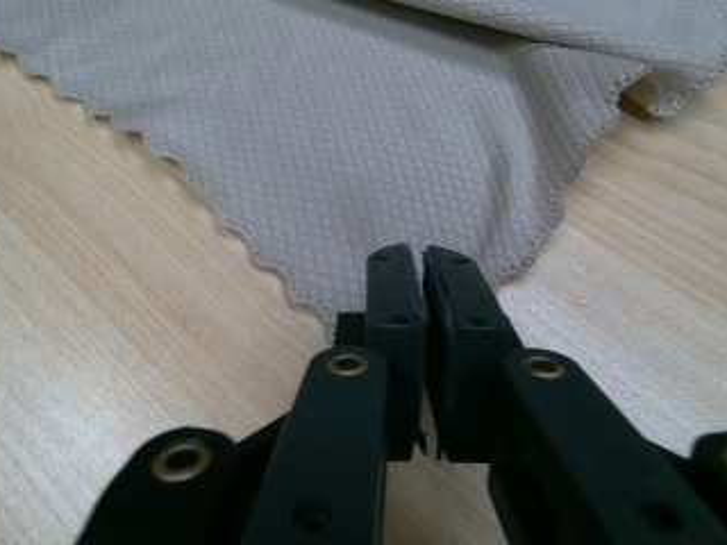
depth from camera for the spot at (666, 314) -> The depth is 11.5cm.
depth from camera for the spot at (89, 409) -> The depth is 10.7cm.
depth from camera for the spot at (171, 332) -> The depth is 11.5cm.
